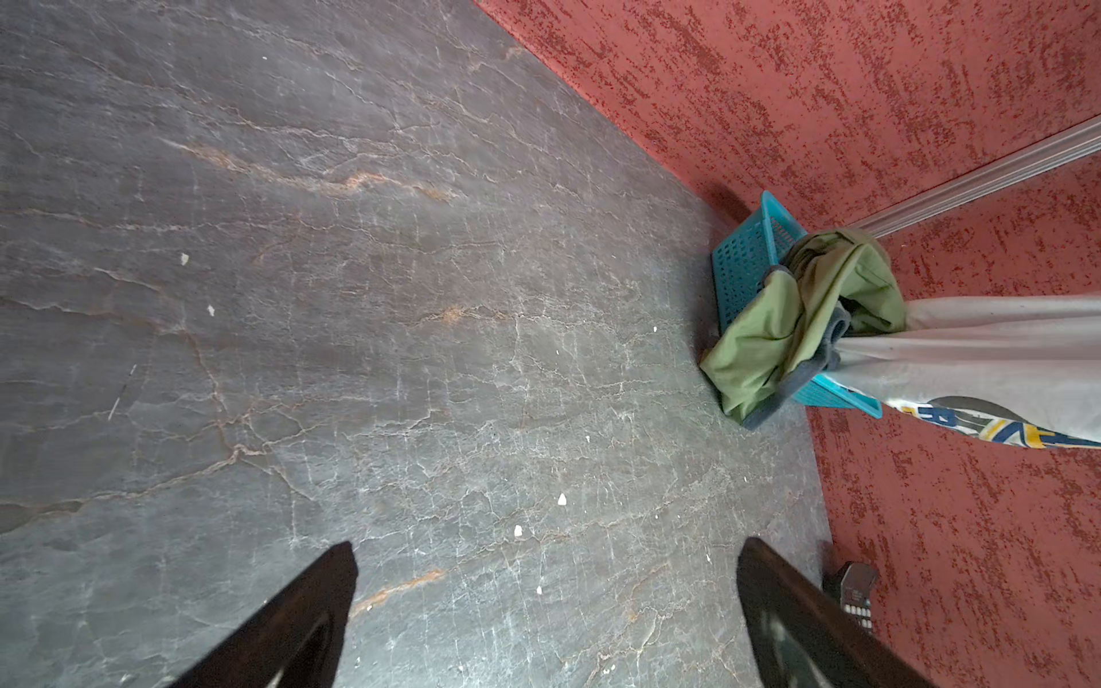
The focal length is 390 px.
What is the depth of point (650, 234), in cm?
53.6
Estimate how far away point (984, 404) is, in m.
0.382
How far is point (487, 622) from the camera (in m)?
0.260
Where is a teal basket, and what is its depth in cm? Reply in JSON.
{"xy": [770, 230], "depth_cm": 53.6}
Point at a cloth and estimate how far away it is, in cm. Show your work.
Location: (839, 266)
Endpoints: (766, 274), (828, 367)
Size in pixels = sqrt((828 - 766)^2 + (367 - 274)^2) = 112 px
Actual size ≈ 12.3 cm
Distance = focal length * actual size / size in pixels = 390 * 12.3 / 112 = 42.8 cm
